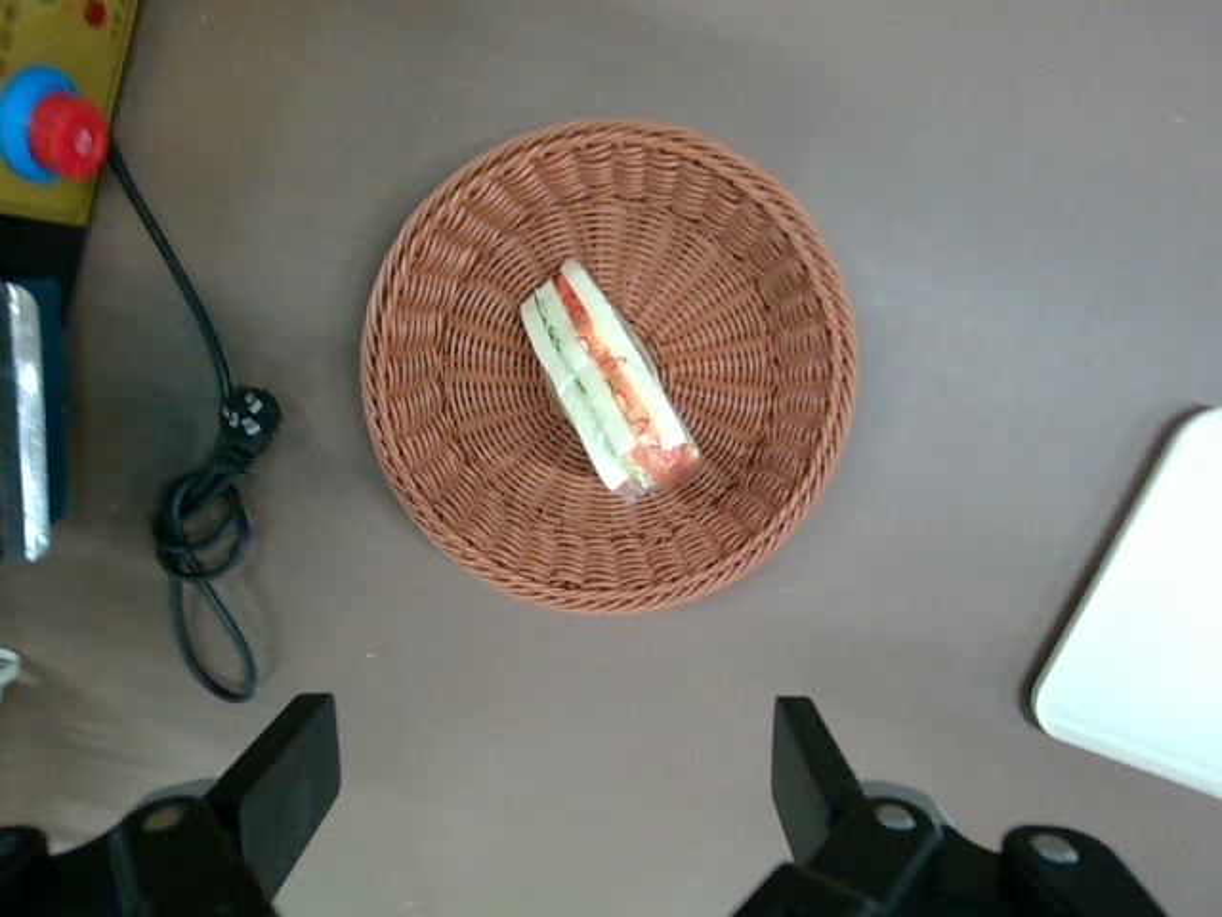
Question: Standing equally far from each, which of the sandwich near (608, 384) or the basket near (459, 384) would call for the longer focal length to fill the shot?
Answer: the sandwich

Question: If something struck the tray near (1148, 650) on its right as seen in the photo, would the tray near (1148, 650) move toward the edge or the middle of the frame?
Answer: the middle

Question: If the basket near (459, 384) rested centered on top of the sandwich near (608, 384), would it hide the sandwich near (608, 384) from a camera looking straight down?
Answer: yes

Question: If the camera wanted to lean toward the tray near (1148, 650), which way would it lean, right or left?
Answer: right

